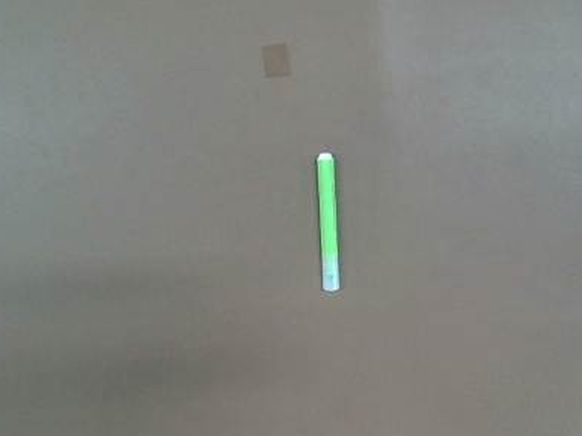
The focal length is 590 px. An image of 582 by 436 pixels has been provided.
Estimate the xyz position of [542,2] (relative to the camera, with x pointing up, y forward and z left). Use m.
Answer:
(0.205, 0.541, -0.238)

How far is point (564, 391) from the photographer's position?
22.45 inches

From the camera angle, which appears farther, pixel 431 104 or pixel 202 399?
pixel 202 399

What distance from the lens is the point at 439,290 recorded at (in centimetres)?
57.0

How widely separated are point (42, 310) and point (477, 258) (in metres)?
0.432

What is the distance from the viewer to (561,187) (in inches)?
21.81

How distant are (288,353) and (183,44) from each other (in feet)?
1.030

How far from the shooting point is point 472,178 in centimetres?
55.9

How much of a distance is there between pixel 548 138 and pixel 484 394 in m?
0.266

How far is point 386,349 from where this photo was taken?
1.895ft

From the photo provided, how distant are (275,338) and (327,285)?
75 millimetres

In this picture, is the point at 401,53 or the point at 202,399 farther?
the point at 202,399

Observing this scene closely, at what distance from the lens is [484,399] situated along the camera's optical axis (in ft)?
1.889

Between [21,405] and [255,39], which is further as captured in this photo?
[21,405]

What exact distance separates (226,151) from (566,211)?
1.108ft

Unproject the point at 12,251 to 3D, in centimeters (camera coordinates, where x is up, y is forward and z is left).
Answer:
(-3.3, 59.2, 26.8)

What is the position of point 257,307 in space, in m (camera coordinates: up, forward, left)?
(-0.088, 0.582, 0.033)

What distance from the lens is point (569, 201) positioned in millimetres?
555

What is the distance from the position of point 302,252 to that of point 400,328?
0.407 feet

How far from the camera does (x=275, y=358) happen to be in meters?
0.585

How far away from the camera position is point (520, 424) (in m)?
0.576
